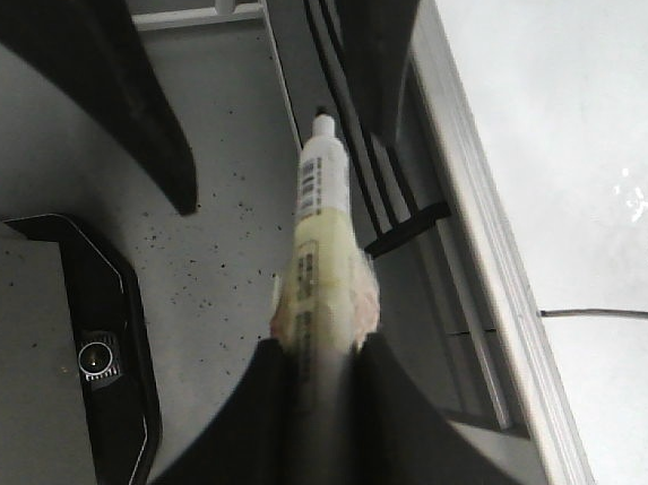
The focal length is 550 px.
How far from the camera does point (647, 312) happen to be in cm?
24.0

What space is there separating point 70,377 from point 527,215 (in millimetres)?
706

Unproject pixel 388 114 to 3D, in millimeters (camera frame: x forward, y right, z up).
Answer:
(127, 15, 30)

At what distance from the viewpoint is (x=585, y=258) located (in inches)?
9.99

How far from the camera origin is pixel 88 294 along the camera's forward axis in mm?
881

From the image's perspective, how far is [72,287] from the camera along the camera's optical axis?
0.86 m

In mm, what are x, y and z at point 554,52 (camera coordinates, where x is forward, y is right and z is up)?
(257, 106, 88)

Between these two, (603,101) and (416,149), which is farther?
(416,149)

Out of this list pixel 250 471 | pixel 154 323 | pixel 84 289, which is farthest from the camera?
pixel 154 323

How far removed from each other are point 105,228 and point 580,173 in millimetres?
943

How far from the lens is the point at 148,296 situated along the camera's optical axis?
1024 mm

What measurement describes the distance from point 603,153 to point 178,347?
0.89 m

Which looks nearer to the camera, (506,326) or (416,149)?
(506,326)

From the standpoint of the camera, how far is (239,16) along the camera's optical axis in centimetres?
111.2

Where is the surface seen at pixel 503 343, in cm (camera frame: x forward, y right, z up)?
(27.5, 8.8, -4.9)

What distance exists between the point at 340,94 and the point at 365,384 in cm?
44.9

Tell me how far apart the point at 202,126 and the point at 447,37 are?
89.4cm

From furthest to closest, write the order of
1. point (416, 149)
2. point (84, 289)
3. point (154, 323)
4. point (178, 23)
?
1. point (178, 23)
2. point (154, 323)
3. point (84, 289)
4. point (416, 149)

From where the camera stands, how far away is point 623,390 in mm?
247

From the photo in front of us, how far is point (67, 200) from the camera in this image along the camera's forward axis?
1.03 metres

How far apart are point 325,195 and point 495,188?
0.16 meters

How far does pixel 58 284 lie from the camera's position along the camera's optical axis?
31.64 inches

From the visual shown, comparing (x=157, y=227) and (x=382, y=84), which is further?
(x=157, y=227)
